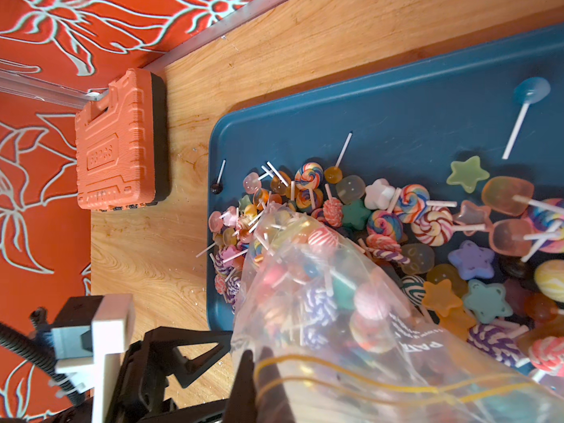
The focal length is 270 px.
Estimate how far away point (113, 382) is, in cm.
20.1
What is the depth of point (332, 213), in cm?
23.0
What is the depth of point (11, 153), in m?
0.60
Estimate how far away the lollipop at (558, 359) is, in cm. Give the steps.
Real span ~ 2.3 cm
Edge pixels: (554, 336), (562, 376)
Span in the image = sqrt((562 - 554)**2 + (376 - 336)**2) = 41 px
Depth = focal length * real span / span in the image = 270 * 2.3 / 41 = 15.1 cm
